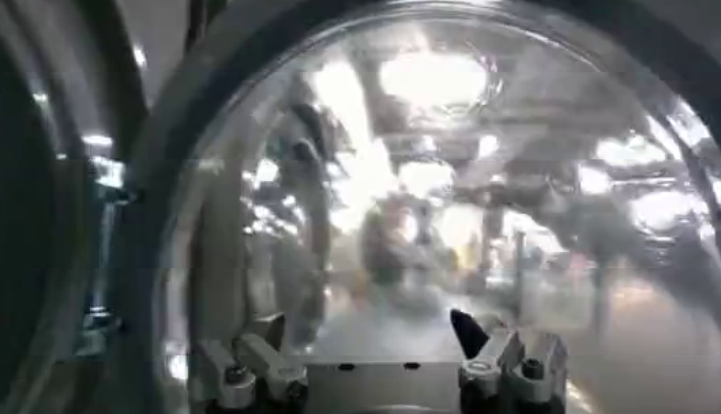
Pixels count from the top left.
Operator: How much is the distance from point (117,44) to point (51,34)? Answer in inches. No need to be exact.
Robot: 2 inches
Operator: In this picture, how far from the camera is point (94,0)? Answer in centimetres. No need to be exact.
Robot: 36 centimetres
